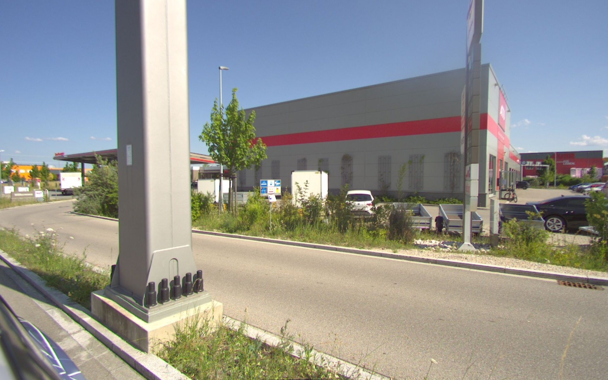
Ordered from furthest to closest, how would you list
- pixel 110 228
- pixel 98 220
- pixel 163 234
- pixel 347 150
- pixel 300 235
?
pixel 347 150, pixel 98 220, pixel 110 228, pixel 163 234, pixel 300 235

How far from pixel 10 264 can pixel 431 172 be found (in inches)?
875

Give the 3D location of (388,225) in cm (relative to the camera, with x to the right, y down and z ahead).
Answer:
(252, 101, 896)

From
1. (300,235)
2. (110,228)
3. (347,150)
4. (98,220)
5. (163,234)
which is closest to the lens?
(300,235)

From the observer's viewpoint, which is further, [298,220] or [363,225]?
[298,220]

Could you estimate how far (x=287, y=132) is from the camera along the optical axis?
3043cm

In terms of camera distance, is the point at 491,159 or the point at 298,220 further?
the point at 491,159

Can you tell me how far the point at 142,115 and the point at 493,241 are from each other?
9.92 m

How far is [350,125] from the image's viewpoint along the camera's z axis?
26226 mm

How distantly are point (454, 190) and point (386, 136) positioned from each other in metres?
6.29

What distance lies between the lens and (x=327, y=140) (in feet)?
90.7

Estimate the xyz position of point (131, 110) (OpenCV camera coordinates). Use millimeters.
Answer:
(-1696, -769, 3201)

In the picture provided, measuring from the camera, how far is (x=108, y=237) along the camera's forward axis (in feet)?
34.3

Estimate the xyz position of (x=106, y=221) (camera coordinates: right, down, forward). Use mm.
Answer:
(-9509, 1581, 15602)

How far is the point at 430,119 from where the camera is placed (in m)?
22.4

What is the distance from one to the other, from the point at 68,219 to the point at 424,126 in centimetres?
2325

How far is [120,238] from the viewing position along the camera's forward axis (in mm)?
10129

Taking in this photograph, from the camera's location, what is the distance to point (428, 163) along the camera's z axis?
73.7 feet

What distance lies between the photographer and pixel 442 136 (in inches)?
863

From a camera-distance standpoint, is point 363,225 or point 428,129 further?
point 428,129

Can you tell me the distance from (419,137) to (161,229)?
18449 millimetres

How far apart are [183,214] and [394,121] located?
2290 centimetres

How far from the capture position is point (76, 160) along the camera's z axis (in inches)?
2285
